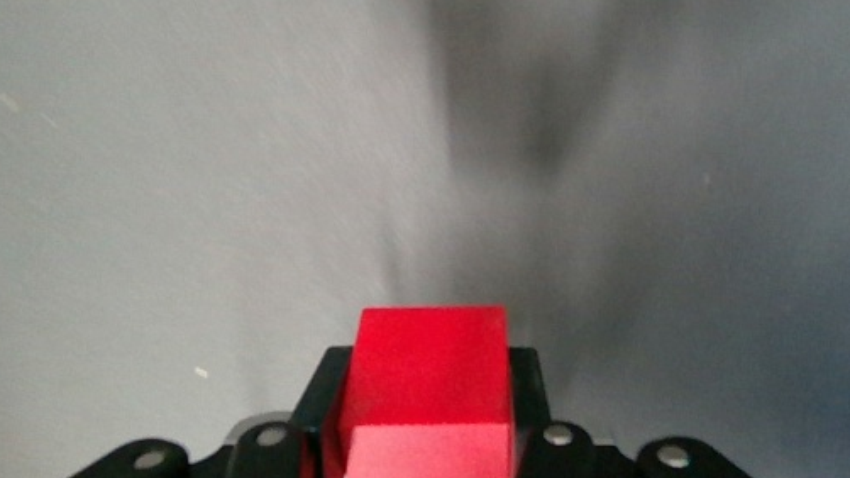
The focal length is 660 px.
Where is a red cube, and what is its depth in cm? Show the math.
Position in the image: (427, 431)
Edge pixels: (341, 416), (512, 416)
Size in pixels = 512 - 341 = 171 px
True size ≈ 3.4 cm
Depth = focal length × true size / size in pixels = 660 × 3.4 / 171 = 13.1 cm
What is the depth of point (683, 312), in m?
0.25
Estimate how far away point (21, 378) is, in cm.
27.7
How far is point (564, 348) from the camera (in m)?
0.26
